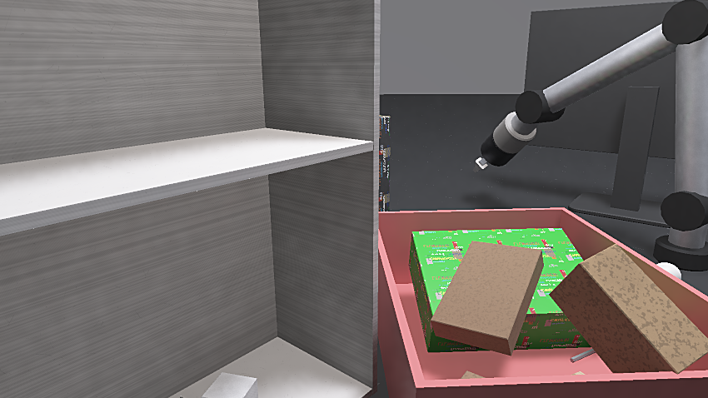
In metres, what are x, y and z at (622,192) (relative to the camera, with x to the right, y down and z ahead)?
(0.604, -0.014, 1.072)

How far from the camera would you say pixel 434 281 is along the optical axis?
0.575 m

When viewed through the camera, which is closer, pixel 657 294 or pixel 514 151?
pixel 657 294

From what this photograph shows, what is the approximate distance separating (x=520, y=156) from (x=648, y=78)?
71.0cm

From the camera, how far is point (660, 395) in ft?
1.124

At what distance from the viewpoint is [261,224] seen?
0.539 metres

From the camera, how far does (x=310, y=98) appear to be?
464 millimetres

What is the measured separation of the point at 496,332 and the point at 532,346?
0.118m

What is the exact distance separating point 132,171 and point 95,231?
119 mm

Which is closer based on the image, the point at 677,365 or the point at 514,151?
the point at 677,365

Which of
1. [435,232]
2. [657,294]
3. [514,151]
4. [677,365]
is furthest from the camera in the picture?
[514,151]

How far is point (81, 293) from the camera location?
1.311ft

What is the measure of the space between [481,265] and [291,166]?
302mm

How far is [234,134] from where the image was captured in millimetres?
473

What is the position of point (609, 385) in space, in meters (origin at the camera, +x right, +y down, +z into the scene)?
(0.181, 0.132, 0.338)

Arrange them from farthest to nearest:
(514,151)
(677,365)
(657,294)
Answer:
(514,151)
(657,294)
(677,365)

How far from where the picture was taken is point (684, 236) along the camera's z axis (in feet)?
2.598

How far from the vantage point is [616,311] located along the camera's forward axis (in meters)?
0.374

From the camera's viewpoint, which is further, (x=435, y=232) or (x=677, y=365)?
(x=435, y=232)

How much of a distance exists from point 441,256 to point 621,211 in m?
0.662

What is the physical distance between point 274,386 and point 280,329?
92mm

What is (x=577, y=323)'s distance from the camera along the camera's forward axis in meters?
0.418

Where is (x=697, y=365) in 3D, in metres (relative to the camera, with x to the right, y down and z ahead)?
(0.330, 0.160, 0.460)
